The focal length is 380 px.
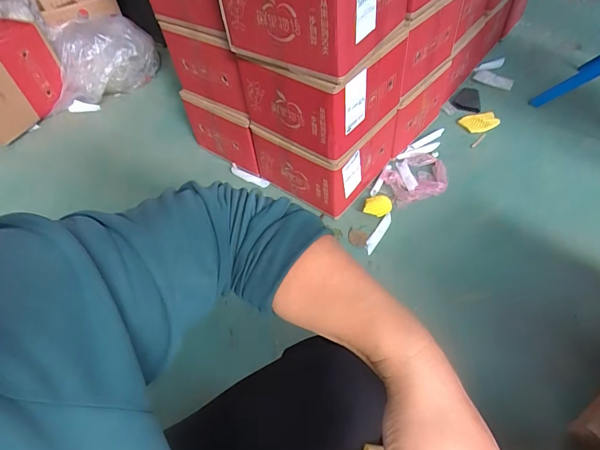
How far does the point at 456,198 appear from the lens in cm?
110.6

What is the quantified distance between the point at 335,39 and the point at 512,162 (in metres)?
0.802

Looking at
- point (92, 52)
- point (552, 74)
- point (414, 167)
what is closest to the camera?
point (414, 167)

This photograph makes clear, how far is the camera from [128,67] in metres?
1.614

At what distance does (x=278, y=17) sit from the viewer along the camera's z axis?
716 millimetres

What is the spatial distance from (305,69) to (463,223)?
2.038 feet

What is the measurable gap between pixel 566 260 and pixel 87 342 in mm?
1118

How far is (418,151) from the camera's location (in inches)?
47.96

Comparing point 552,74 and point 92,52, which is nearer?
point 552,74

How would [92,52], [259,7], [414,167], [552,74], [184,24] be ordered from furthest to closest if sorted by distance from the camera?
[92,52]
[552,74]
[414,167]
[184,24]
[259,7]

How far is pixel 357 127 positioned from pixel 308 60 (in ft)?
0.724

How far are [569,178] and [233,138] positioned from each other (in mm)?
1001

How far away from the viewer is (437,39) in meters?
1.017

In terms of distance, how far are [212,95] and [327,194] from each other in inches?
17.96

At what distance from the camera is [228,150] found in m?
1.220

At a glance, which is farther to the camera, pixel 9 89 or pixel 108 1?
pixel 108 1

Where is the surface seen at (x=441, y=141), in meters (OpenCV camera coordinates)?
(0.457, -0.269, 1.244)

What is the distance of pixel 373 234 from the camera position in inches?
41.93

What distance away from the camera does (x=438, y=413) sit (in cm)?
21.9

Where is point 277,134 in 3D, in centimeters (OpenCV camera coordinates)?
(-5.9, -23.8, 100.9)

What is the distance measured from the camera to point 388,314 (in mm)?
251

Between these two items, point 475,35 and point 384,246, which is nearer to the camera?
point 384,246

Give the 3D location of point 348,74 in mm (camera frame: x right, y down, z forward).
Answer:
(94, -291, 743)
